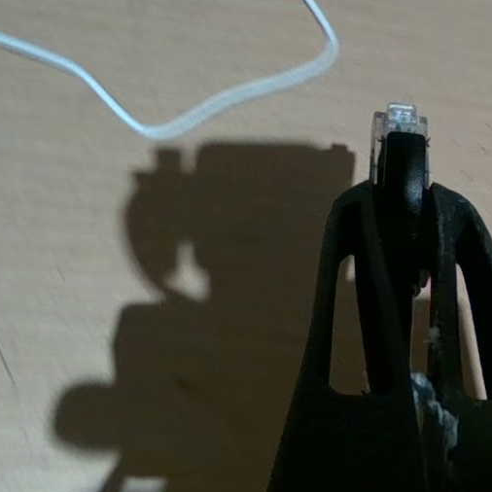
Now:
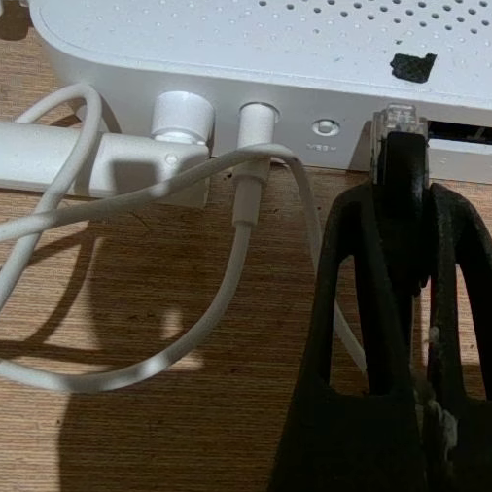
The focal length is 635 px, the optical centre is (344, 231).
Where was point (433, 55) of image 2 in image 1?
out of view
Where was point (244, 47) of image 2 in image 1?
out of view
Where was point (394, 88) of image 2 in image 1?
out of view
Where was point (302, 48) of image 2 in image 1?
out of view
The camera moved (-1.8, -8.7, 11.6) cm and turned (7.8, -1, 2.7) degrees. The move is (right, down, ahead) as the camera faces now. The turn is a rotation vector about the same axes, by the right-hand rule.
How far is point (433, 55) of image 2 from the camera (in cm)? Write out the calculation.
In image 1: out of view, so can't triangulate
Estimated depth ≈ 14.3 cm
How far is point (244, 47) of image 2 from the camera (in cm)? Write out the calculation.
In image 1: out of view, so can't triangulate
Estimated depth ≈ 13.8 cm
